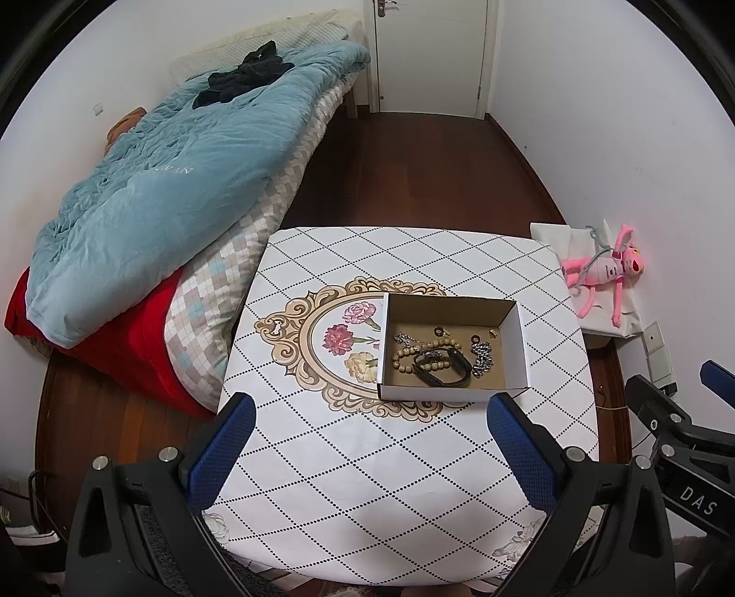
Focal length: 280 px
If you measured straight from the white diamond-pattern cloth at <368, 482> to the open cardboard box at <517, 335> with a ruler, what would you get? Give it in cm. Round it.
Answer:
27 cm
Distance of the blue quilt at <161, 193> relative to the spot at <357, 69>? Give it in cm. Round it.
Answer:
164 cm
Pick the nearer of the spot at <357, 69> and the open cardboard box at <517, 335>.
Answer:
the open cardboard box at <517, 335>
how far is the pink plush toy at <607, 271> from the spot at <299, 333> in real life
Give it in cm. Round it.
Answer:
91 cm
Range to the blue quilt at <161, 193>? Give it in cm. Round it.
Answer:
37 cm
